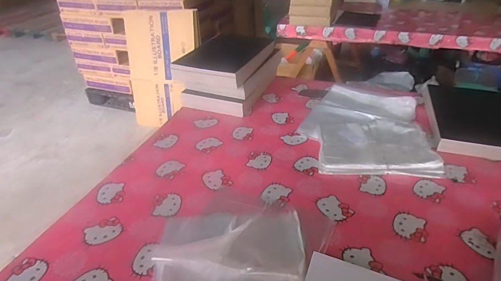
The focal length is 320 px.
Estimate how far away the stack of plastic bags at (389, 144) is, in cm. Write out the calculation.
Edges: (319, 155), (443, 160)
Actual size ≈ 37.7 cm
Size in the image = sqrt((443 - 319)^2 + (160 - 155)^2) = 124 px
Depth = focal length * actual size / size in the image = 320 * 37.7 / 124 = 97.3 cm
